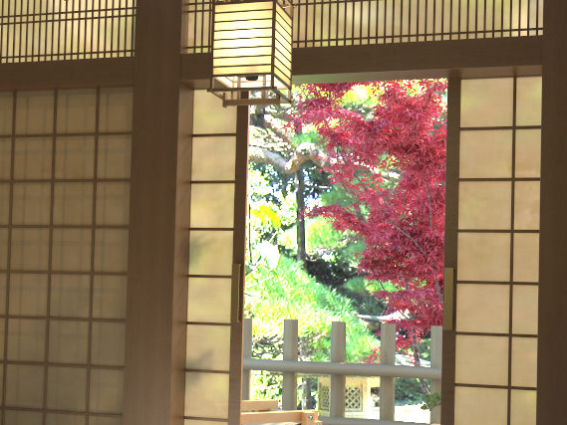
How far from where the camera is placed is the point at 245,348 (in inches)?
285

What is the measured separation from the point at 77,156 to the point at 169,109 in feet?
2.04

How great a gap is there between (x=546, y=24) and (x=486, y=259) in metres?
1.12

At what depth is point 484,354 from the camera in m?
4.23

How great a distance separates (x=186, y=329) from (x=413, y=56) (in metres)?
1.82

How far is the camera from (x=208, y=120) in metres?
4.74

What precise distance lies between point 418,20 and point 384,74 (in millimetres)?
310

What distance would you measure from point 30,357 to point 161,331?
84 cm

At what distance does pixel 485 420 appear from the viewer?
420cm

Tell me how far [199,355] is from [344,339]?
2612mm

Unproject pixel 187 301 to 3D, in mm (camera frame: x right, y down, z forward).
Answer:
(-508, 472, 4676)

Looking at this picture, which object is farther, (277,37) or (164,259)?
(164,259)

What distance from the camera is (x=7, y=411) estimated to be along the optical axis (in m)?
4.79

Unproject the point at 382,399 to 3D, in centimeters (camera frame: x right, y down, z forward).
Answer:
(78, 148, 689)

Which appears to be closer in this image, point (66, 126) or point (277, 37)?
point (277, 37)

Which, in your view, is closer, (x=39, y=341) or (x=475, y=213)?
(x=475, y=213)

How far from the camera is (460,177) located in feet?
14.2

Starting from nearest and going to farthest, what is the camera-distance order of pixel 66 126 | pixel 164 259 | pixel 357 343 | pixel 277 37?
pixel 277 37 → pixel 164 259 → pixel 66 126 → pixel 357 343

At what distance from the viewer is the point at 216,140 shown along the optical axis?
15.5 ft

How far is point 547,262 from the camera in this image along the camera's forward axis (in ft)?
13.1

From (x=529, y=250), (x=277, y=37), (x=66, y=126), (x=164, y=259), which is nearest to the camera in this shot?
(x=277, y=37)

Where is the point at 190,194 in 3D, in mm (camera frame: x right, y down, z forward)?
(-494, -94, 4723)

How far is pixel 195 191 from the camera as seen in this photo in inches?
186
